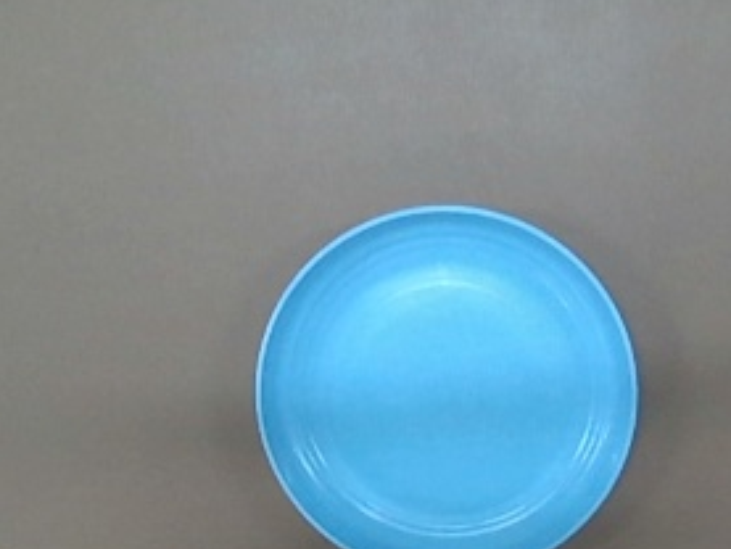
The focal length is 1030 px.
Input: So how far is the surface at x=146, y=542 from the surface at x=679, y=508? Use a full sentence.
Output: The 3D distance between the surface at x=146, y=542 and the surface at x=679, y=508 comes to 298 millimeters.
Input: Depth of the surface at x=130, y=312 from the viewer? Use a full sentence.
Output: The surface at x=130, y=312 appears at a camera distance of 562 millimeters.
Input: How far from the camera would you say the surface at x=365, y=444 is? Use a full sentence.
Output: Along the camera's viewing axis, the surface at x=365, y=444 is 546 millimeters out.
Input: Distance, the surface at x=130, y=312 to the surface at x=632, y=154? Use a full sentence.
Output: The actual distance between the surface at x=130, y=312 and the surface at x=632, y=154 is close to 276 millimeters.
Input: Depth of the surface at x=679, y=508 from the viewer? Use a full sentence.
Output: The surface at x=679, y=508 has a depth from the camera of 537 millimeters.
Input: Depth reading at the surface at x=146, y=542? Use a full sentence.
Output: The estimated depth of the surface at x=146, y=542 from the camera is 570 millimeters.
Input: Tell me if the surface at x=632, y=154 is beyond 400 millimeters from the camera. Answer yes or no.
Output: Yes
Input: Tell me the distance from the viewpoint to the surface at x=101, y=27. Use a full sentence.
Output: The camera is separated from the surface at x=101, y=27 by 552 millimeters.
